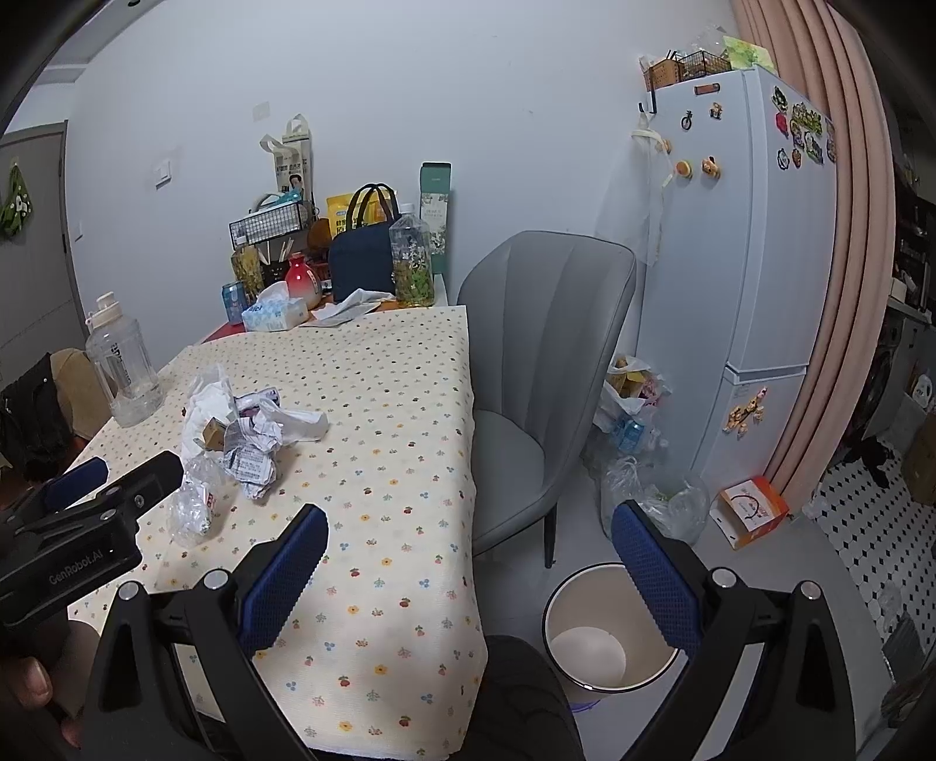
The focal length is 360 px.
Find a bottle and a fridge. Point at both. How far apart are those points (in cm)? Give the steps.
Bottle: at (408, 233), depth ≈ 68.3 cm
Fridge: at (739, 276), depth ≈ 69.3 cm
Offset across the image ≈ 82.7 cm
Depth offset = 69.3 − 68.3 = 1.0 cm
Total distance = √(offset across the image² + depth offset²) = √(82.7² + 1.0²) = 82.7 cm
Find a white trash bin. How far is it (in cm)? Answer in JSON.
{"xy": [606, 645], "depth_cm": 58.7}
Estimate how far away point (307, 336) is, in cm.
65.9
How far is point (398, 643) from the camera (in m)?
0.191
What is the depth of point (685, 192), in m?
0.796
